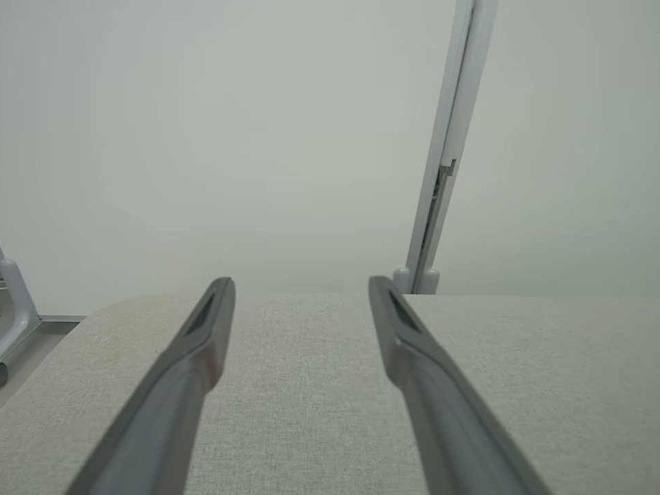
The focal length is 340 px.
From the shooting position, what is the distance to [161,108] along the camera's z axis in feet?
2.034

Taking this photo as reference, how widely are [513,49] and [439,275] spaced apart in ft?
1.582

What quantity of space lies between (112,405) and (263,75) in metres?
0.571

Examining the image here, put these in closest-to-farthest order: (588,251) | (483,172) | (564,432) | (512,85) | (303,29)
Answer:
(564,432)
(303,29)
(512,85)
(483,172)
(588,251)

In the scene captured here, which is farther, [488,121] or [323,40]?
[488,121]

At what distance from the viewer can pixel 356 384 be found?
1.056ft

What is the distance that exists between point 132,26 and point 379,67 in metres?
0.436

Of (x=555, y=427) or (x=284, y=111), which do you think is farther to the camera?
(x=284, y=111)

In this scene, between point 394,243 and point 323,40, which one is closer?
point 323,40

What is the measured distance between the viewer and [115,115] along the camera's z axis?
0.615 metres

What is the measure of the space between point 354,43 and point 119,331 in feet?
1.955

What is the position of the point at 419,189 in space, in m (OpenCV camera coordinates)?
(0.191, -0.125, 0.744)

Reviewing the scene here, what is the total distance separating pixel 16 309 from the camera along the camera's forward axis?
0.771 metres

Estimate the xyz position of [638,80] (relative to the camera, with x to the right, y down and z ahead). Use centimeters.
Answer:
(61.4, -33.3, 68.3)

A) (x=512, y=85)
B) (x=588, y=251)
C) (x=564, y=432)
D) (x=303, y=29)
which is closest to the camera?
(x=564, y=432)

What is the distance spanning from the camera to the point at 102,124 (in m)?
0.617

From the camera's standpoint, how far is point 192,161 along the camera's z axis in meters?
0.668

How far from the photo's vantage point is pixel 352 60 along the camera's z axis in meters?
0.624

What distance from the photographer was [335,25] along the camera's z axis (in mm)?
596

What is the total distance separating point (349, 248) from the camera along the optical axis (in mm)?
784

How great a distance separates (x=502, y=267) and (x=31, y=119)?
3.471ft

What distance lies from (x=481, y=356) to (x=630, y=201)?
2.363 feet

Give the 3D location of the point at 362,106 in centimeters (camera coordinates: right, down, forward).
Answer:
(6.2, -27.0, 66.1)
